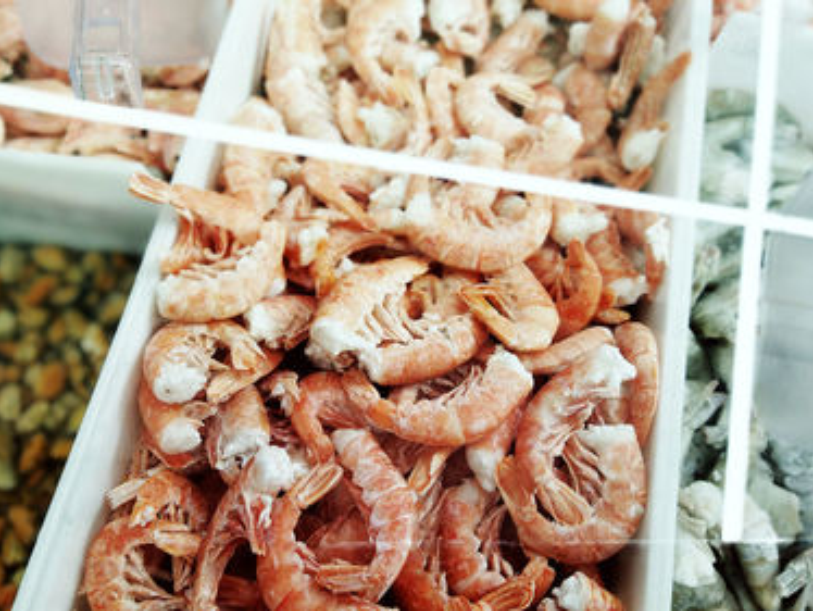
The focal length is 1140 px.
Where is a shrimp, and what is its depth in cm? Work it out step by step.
Position in the image: (585, 464)
Endpoints: (566, 562), (590, 353)
Apparent size = √((590 − 566)² + (562 − 353)²) = 210 px
True size ≈ 7.0 cm
Depth = focal length × true size / apparent size = 1140 × 7.0 / 210 = 38.0 cm
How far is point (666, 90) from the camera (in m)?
0.491
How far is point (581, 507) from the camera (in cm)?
37.7
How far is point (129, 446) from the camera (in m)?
0.421
